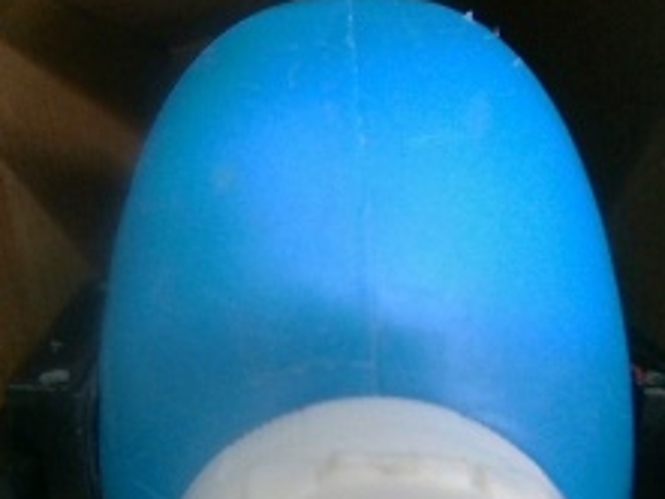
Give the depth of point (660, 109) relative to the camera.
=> 3.9 in
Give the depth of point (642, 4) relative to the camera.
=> 3.9 in
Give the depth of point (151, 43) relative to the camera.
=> 7.2 in
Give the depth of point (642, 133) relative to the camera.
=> 4.1 in
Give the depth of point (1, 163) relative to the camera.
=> 3.5 in
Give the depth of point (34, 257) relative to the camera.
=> 3.2 in
